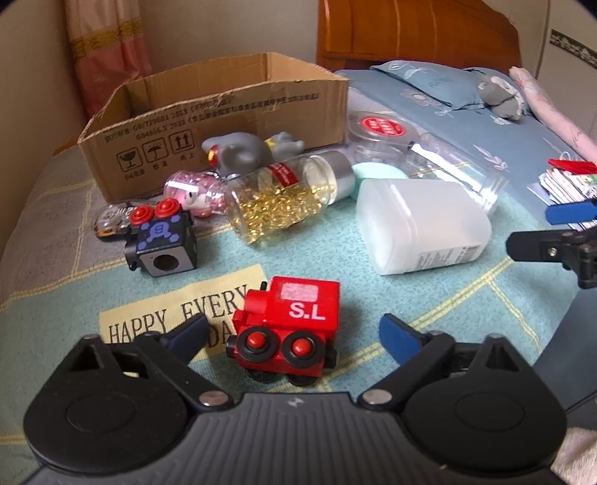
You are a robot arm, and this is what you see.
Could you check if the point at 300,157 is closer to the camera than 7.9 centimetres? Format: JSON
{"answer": false}

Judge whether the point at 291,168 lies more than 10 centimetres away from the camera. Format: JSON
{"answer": true}

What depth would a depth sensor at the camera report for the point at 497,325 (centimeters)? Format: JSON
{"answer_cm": 14.8}

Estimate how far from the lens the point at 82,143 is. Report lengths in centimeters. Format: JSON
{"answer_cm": 16.1}

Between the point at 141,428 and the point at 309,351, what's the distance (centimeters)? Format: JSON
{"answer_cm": 7.9}

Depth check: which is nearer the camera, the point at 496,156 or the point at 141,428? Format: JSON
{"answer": "point at 141,428"}

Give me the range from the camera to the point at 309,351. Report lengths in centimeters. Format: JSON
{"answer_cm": 11.3}

